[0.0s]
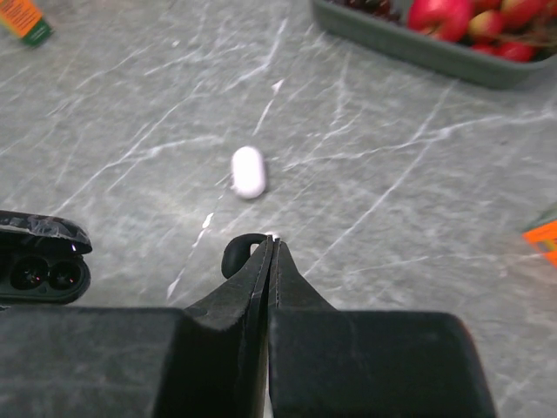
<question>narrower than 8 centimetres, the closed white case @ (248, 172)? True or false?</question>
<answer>true</answer>
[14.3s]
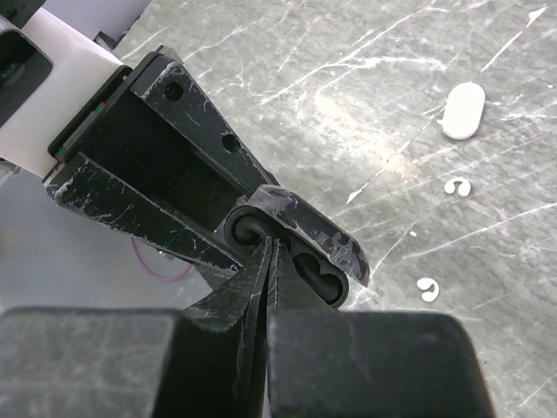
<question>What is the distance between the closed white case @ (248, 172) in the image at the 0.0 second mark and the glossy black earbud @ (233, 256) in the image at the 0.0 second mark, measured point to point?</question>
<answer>27.7 centimetres</answer>
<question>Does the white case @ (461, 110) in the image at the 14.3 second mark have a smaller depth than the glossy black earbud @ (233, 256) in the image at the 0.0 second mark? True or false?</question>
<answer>false</answer>
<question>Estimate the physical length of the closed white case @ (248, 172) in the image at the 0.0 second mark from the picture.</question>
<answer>6.6 centimetres</answer>
